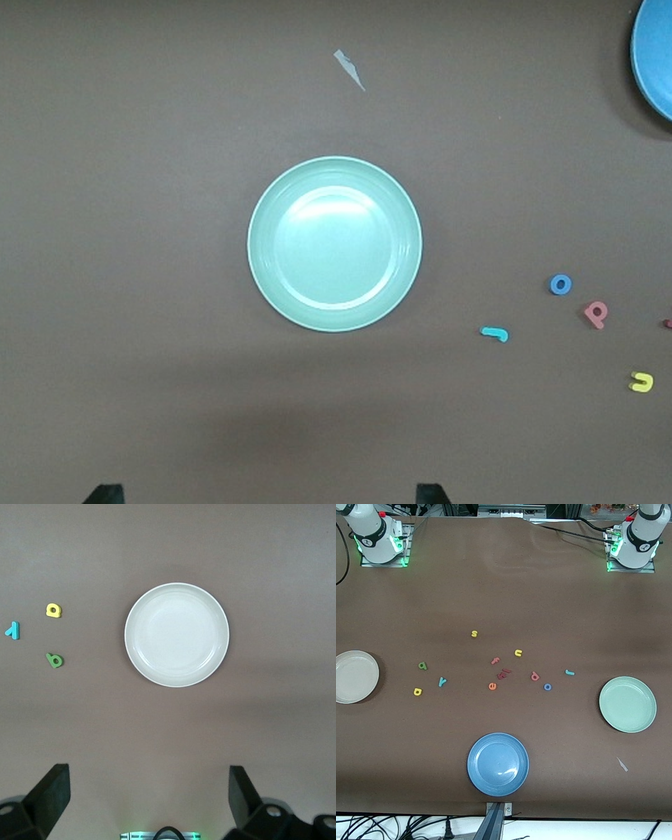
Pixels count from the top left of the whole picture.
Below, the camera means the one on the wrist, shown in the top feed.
Should the TCP slide left or right to align with the green plate at (332, 243)?
right

Tell me how much farther the gripper must advance to line up with the green plate at (332, 243). In centimeters, please. Digits only.
42.2

